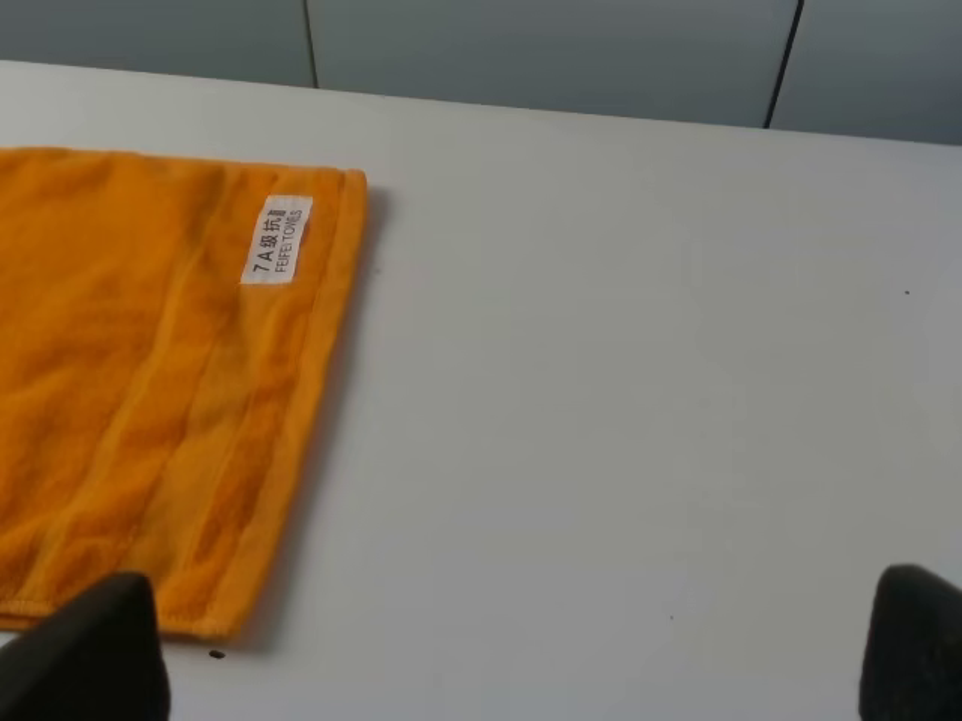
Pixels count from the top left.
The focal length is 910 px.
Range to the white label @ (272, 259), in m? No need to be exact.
0.52 m
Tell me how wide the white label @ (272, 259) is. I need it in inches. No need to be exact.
1 in
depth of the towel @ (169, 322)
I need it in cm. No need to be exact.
49 cm
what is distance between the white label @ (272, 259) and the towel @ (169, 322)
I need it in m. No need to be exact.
0.07 m
